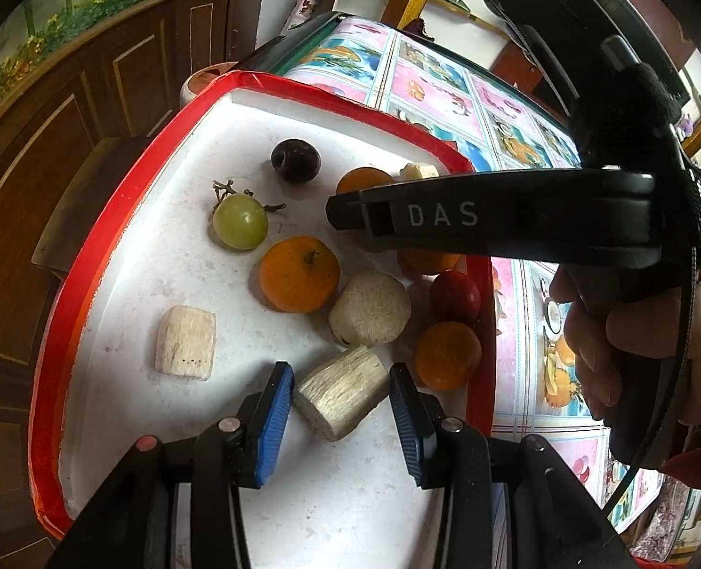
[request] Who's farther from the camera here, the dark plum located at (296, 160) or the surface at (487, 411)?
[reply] the dark plum located at (296, 160)
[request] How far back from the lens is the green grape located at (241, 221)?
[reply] around 0.121 metres
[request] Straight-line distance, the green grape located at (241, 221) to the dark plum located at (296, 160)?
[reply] around 0.050 metres
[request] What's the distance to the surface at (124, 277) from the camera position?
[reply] around 0.112 metres
